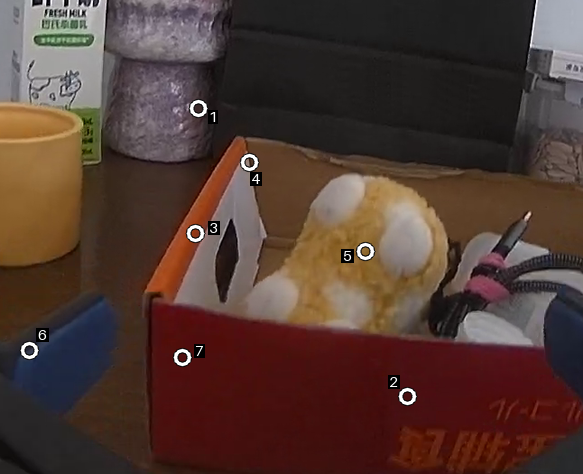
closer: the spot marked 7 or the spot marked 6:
The spot marked 6.
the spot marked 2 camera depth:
22 centimetres.
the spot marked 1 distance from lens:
60 centimetres.
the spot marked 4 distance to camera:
43 centimetres.
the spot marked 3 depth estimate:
28 centimetres.
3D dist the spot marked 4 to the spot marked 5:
19 centimetres.
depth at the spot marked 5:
26 centimetres.
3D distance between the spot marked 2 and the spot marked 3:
11 centimetres.
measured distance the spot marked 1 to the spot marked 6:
51 centimetres.
